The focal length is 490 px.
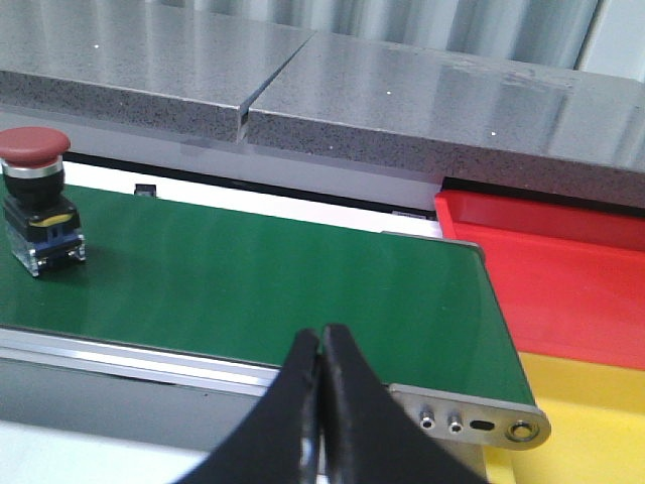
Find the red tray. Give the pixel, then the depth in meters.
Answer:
(563,272), 0.488 meters

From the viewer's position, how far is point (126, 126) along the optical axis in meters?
0.53

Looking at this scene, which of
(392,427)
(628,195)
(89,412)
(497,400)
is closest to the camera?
(392,427)

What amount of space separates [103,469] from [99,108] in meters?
0.37

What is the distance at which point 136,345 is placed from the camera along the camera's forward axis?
0.25 m

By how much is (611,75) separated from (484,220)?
0.68 metres

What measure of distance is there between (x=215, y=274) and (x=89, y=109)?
0.31m

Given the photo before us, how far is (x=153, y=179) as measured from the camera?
0.55m

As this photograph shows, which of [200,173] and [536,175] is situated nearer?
[536,175]

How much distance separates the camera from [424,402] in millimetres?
240

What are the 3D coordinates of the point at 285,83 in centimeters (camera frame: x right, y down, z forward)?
(-4.2, -18.2, 61.6)

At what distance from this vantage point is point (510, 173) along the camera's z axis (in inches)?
19.97

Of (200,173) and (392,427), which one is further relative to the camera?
(200,173)

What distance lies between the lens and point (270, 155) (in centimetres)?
54.3

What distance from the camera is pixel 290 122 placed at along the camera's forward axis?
0.51m

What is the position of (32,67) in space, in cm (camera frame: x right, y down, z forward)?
(-30.4, -17.3, 53.1)

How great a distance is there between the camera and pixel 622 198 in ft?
1.66

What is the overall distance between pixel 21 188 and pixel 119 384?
4.38 inches
